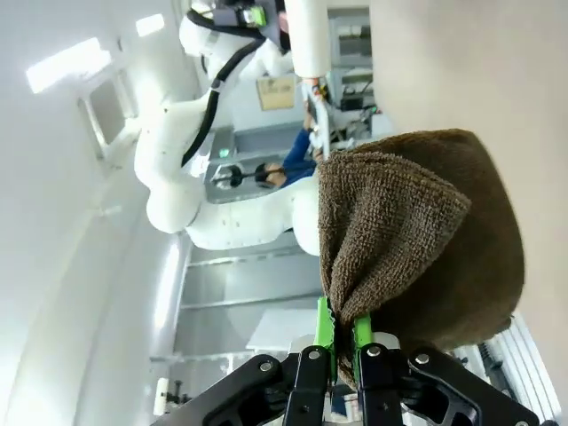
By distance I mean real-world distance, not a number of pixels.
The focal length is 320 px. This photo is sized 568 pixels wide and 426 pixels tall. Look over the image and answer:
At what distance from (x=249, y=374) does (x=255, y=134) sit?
625.1 cm

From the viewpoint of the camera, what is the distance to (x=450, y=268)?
5.00 inches

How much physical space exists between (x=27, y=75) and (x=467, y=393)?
244.6 centimetres

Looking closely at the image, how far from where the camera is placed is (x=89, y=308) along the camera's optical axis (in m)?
1.985

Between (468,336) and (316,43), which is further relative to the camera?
(316,43)

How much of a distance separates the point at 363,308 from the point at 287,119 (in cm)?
614.3

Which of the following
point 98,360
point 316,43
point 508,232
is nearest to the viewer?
point 508,232

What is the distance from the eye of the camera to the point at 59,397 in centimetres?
143.2

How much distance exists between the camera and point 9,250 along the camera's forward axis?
1.344 meters

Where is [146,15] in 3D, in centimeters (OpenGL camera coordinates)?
(-173.8, 272.3, -339.0)

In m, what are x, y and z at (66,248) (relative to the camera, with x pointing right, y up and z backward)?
(-1.440, -0.169, -1.859)

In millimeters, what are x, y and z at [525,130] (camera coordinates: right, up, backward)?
(254, 95, -255)

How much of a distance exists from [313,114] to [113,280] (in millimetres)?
2099

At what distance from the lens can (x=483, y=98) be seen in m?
0.319

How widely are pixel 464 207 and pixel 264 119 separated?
6.157 meters

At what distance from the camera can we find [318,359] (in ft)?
0.324

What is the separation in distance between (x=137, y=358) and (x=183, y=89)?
3.997 metres

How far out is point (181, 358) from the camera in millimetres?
2695

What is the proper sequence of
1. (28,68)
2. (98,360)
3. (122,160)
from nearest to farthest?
1. (28,68)
2. (98,360)
3. (122,160)

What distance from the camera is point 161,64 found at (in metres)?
3.837

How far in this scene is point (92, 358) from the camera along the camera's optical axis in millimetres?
1872

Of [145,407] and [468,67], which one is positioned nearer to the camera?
[468,67]

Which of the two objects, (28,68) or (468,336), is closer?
(468,336)
